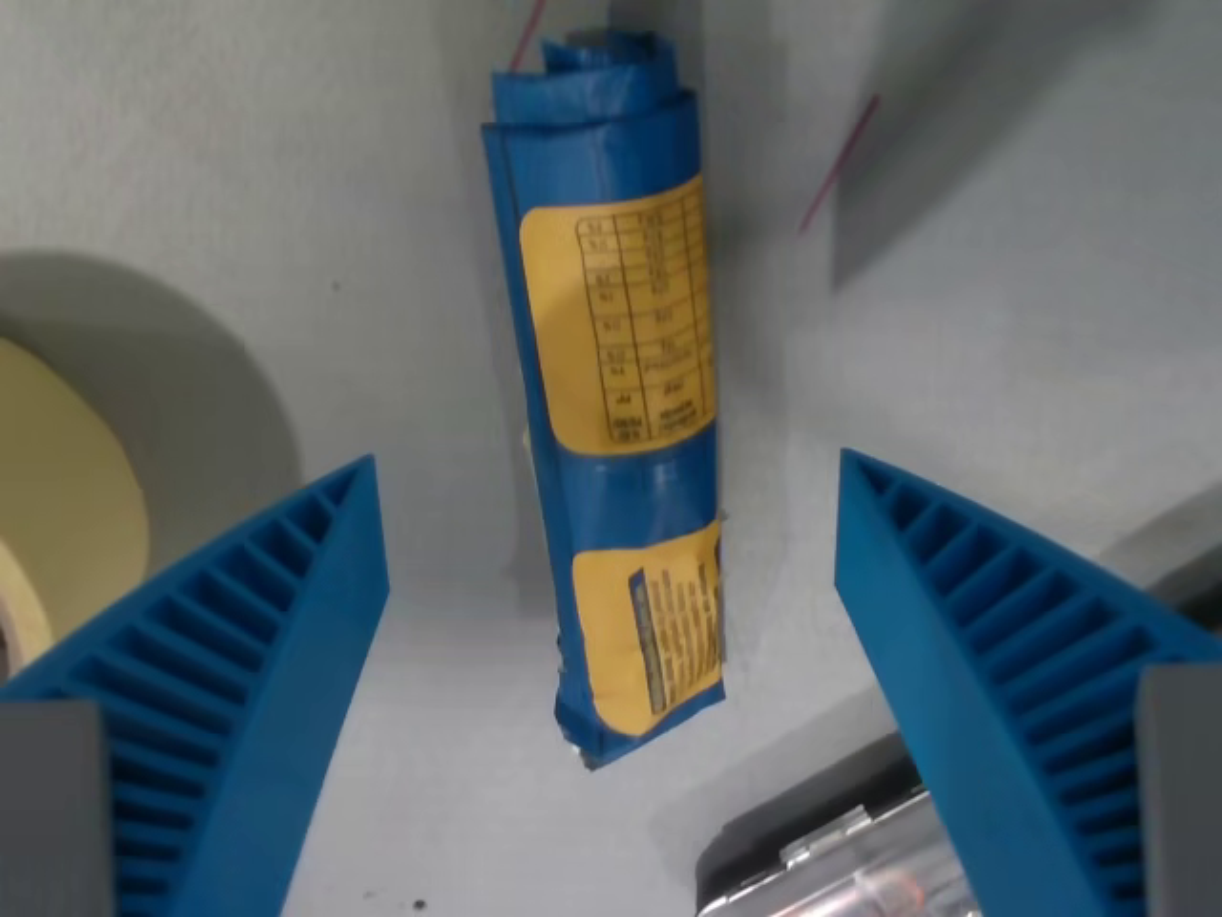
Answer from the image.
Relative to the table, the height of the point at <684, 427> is three centimetres.
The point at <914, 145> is zero centimetres above the table.
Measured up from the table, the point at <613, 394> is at three centimetres.
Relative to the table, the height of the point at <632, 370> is three centimetres.
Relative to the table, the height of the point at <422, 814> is zero centimetres.
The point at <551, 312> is three centimetres above the table.
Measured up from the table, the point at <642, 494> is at three centimetres.
